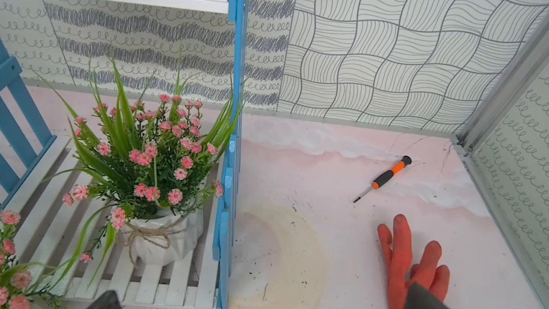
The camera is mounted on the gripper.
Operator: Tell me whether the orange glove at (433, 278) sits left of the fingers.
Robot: No.
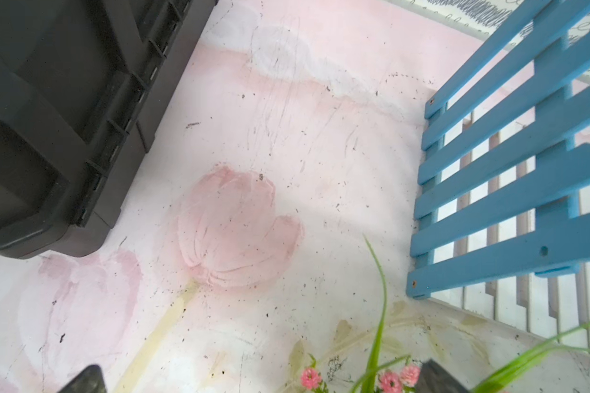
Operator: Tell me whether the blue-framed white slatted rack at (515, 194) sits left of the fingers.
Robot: No.
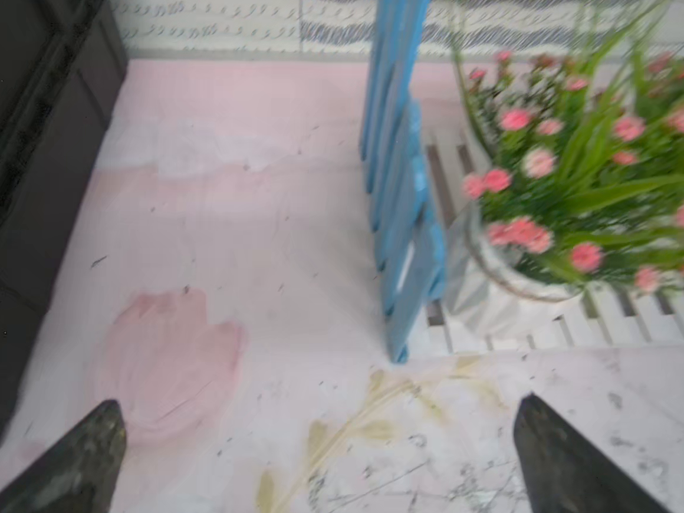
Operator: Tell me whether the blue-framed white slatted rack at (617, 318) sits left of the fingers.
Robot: No.
